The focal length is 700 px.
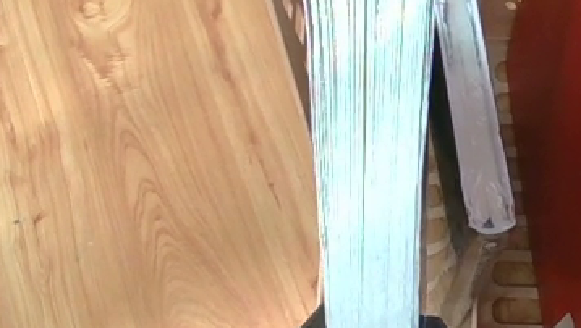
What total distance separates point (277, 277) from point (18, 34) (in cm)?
29.1

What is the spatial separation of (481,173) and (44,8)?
0.461 meters

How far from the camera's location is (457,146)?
0.753 feet

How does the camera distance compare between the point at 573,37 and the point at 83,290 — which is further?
the point at 83,290

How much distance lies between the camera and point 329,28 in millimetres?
105

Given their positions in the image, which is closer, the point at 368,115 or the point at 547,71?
the point at 368,115

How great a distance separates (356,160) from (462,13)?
16.6 centimetres

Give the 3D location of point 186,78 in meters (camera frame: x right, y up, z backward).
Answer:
(-0.072, 0.061, -0.537)

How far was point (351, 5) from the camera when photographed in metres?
0.104

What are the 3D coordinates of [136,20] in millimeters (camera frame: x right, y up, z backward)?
(-112, 107, -567)

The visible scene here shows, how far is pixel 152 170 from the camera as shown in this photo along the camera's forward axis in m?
0.515

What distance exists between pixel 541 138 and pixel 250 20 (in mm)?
260

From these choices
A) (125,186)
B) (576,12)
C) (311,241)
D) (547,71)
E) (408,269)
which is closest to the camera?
(408,269)

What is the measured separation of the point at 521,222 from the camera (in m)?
0.430

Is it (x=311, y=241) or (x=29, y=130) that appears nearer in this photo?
(x=311, y=241)

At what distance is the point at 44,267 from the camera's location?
508 millimetres

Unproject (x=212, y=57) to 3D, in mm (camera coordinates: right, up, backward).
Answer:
(-53, 77, -538)

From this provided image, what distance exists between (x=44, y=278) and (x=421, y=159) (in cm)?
45.1

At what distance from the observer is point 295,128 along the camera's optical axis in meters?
0.499

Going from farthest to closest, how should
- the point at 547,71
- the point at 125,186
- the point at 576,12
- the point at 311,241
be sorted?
1. the point at 125,186
2. the point at 311,241
3. the point at 547,71
4. the point at 576,12

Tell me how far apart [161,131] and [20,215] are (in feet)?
0.378

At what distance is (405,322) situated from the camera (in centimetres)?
9.9

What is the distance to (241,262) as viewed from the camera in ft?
1.548
